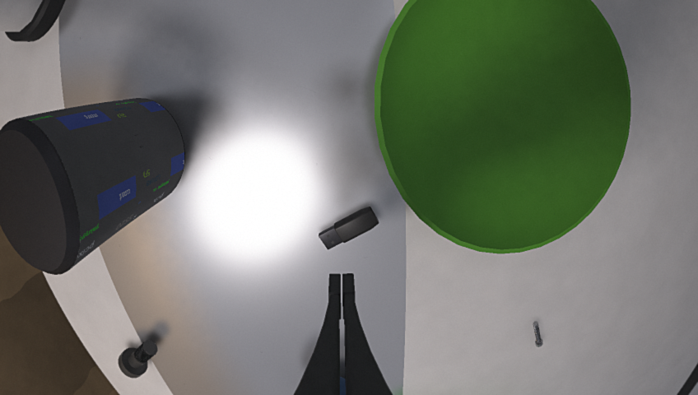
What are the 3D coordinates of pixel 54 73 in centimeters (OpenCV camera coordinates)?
(-23.7, -10.0, 16.9)

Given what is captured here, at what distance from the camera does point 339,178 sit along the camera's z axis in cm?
20.1

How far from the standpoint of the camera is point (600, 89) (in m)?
0.161

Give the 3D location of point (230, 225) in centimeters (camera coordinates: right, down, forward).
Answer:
(-8.2, 2.0, 21.1)

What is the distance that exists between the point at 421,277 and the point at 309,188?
10.4 cm

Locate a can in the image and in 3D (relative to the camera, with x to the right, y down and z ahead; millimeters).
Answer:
(84, 176), at (-107, -8, 99)

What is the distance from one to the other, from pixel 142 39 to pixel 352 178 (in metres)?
0.173

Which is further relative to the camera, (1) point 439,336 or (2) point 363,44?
(1) point 439,336

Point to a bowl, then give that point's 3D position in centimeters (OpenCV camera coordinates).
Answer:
[502, 117], at (9.7, -5.1, 18.4)

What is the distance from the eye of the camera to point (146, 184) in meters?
0.148

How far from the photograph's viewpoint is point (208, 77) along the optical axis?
0.178 m

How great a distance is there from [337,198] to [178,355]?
226mm

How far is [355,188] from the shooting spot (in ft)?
0.666

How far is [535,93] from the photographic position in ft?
0.584

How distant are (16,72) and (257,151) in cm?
26.2

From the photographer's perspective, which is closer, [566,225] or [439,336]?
[566,225]

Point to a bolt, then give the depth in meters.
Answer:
(537,335), 0.244 meters

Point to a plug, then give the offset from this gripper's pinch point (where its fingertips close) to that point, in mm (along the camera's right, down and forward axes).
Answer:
(349, 228), offset (4, -24, 50)

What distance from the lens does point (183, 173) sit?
198mm

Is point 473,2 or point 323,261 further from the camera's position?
point 323,261

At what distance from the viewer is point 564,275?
23.0cm
